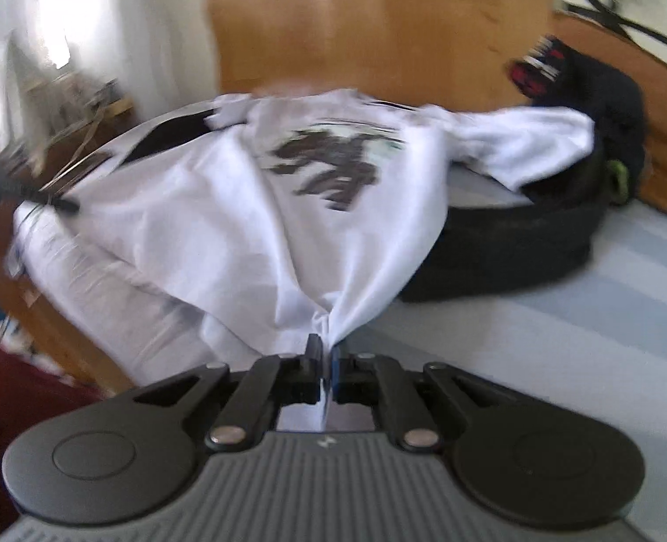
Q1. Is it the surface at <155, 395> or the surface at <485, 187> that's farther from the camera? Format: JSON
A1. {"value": "surface at <485, 187>"}

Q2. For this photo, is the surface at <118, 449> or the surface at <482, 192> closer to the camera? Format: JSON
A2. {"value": "surface at <118, 449>"}

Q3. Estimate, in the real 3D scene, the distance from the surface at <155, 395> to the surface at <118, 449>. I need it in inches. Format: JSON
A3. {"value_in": 1.0}

